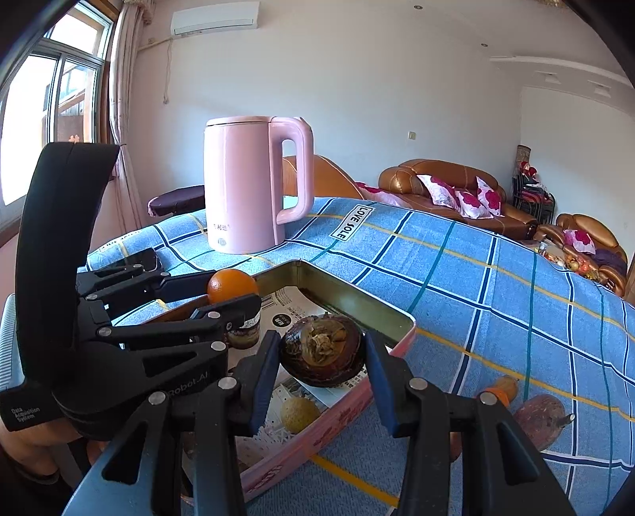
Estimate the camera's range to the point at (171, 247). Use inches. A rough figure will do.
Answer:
14 in
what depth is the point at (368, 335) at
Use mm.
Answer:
110 mm
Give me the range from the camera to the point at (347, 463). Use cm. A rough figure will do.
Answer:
12 cm
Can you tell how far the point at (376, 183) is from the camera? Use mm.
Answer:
2445 mm
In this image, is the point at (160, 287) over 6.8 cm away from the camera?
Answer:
Yes
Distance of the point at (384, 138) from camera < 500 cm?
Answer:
Yes
